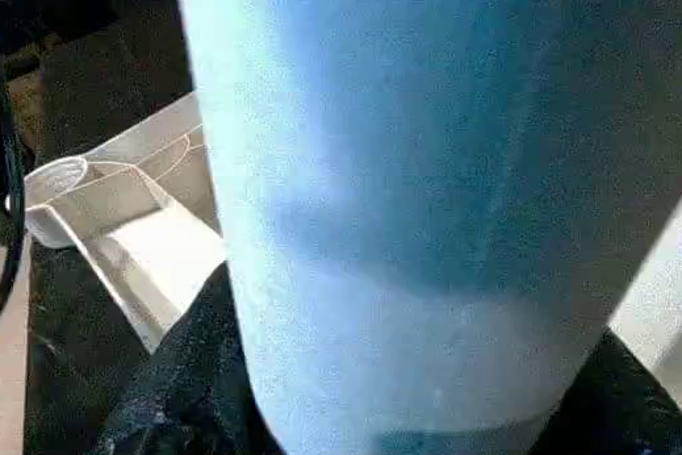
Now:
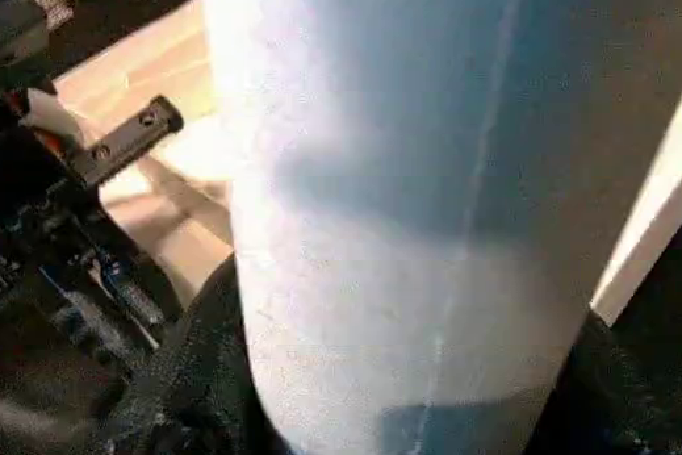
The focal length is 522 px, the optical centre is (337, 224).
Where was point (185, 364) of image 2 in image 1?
on the gripper
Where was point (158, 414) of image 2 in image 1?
on the gripper
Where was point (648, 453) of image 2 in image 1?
on the gripper
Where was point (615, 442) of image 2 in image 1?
on the gripper
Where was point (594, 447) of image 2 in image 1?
on the gripper
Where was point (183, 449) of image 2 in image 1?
on the gripper
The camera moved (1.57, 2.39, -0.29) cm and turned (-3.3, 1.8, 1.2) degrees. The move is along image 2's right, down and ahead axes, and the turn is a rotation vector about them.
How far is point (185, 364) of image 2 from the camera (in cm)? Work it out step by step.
In image 1: it moves with the camera, so can't triangulate
Depth: about 7.4 cm
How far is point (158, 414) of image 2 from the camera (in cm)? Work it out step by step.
In image 1: it moves with the camera, so can't triangulate
Depth: about 6.6 cm
